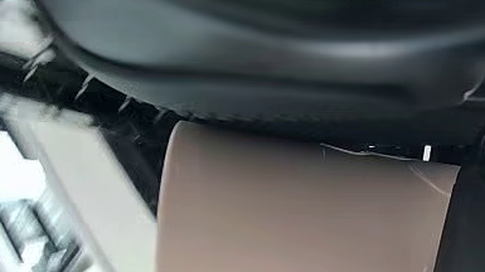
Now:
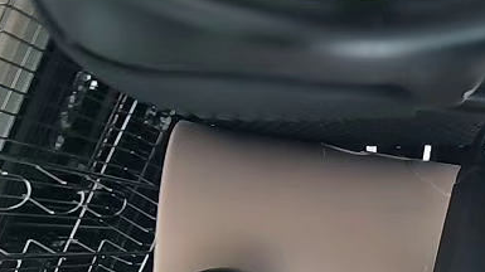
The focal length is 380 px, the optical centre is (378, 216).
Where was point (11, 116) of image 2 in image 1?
out of view
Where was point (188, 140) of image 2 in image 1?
on the gripper
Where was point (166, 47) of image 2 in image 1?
on the gripper
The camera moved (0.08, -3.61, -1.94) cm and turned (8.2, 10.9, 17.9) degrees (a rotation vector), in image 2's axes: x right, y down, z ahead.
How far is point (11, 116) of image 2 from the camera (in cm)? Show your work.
In image 1: out of view, so can't triangulate
Estimated depth ≈ 39.3 cm
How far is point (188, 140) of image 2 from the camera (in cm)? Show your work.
In image 1: it moves with the camera, so can't triangulate
Estimated depth ≈ 10.0 cm
